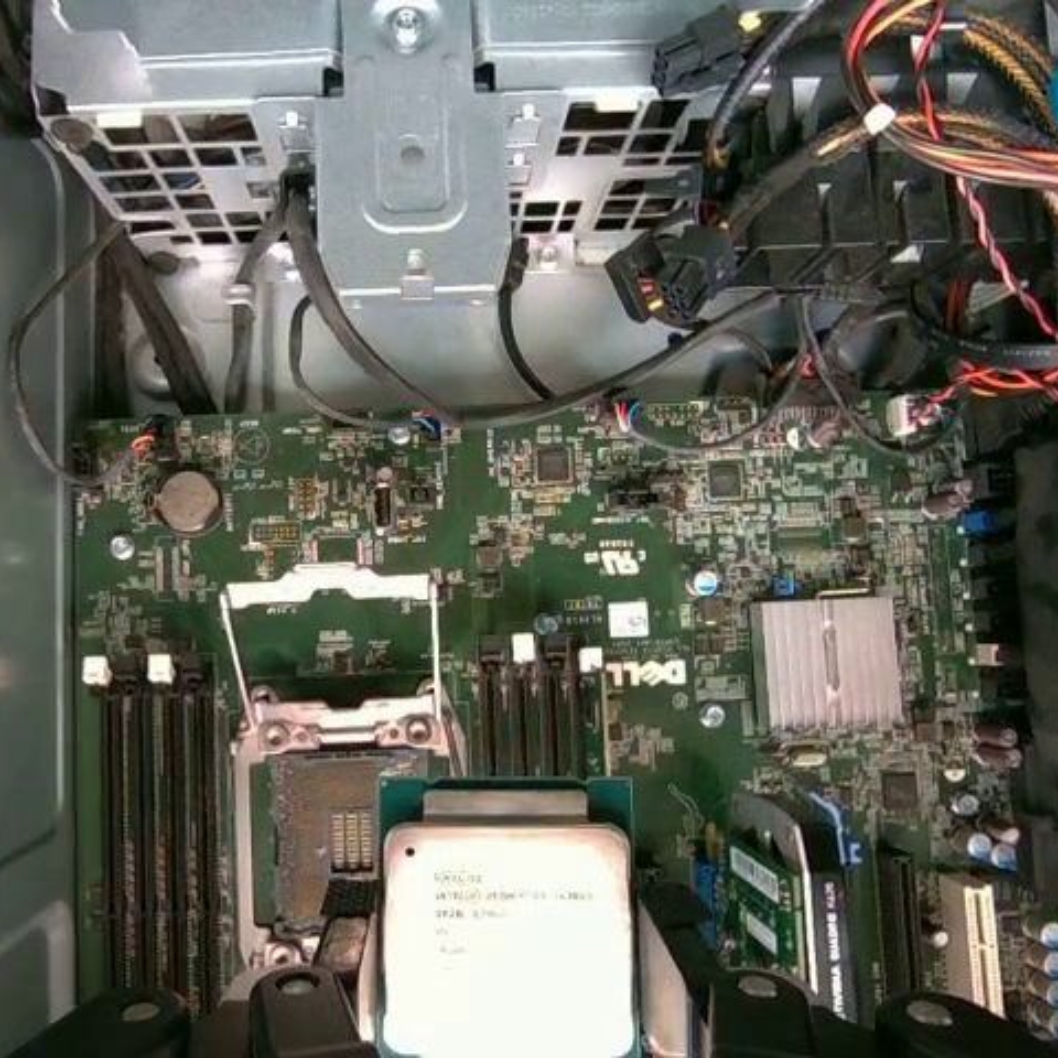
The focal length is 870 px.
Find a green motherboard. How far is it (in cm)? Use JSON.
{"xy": [594, 600], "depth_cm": 29.3}
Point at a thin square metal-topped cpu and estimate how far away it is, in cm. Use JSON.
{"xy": [505, 924], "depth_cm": 15.0}
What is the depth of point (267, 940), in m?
0.281
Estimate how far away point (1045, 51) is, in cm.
21.7
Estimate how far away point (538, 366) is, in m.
0.314
